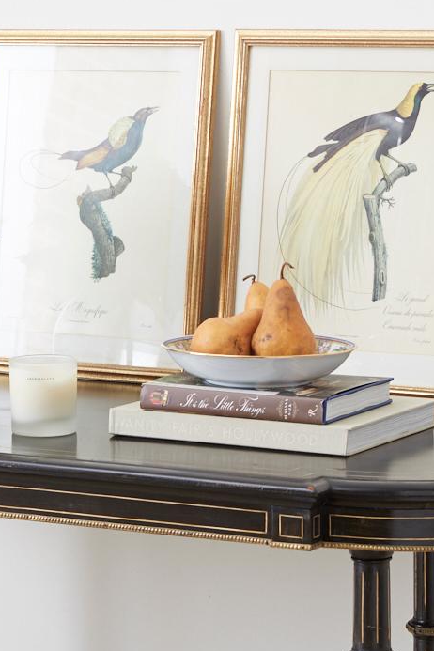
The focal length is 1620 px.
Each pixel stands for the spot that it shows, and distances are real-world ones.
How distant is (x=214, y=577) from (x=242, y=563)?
6 centimetres

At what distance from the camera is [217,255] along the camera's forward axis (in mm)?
2606

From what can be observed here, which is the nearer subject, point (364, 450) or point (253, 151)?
point (364, 450)

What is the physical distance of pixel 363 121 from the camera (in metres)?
2.48

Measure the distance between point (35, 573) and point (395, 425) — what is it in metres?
0.96

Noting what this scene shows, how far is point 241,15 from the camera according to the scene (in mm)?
2600

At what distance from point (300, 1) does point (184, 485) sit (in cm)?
96

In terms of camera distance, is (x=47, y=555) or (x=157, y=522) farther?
(x=47, y=555)

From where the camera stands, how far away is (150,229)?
2592 mm

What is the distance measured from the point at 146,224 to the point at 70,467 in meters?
0.71

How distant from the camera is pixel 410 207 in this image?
2447mm

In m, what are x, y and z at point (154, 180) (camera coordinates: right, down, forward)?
(-0.10, -0.23, 2.60)

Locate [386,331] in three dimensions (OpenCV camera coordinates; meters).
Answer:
(0.25, 0.01, 2.45)

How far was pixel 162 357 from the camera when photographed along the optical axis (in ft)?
8.44

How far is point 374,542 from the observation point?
1873 millimetres

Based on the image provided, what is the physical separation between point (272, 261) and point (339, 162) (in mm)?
183

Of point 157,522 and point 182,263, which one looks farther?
point 182,263

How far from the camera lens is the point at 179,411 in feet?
6.85

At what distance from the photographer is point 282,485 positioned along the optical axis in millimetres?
1860

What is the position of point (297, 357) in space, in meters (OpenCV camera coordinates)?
(0.10, 0.04, 2.10)

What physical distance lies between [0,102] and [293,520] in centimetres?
113
